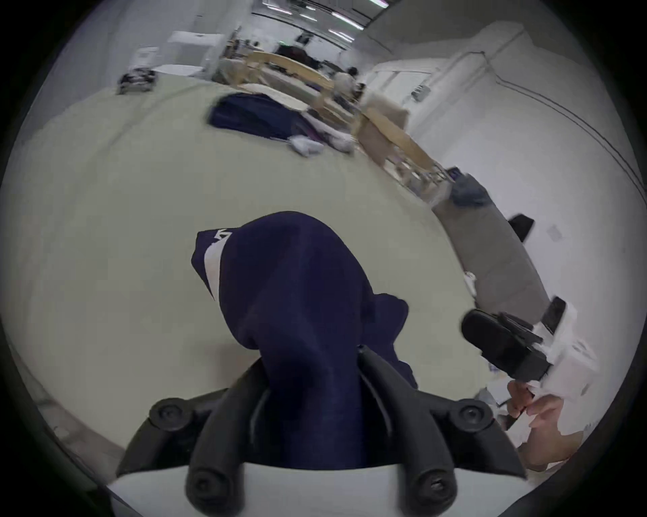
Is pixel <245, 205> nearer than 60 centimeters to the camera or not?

Yes.

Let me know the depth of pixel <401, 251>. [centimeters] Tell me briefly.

47.7 centimeters from the camera.

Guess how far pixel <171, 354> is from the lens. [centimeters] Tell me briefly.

12.6 centimeters, roughly.

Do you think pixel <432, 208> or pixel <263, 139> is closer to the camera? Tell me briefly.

Pixel <263, 139>, I think.

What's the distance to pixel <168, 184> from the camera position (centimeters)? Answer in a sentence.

The camera is 21.0 centimeters from pixel <168, 184>.

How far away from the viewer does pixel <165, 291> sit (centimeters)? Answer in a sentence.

The camera is 15.2 centimeters from pixel <165, 291>.

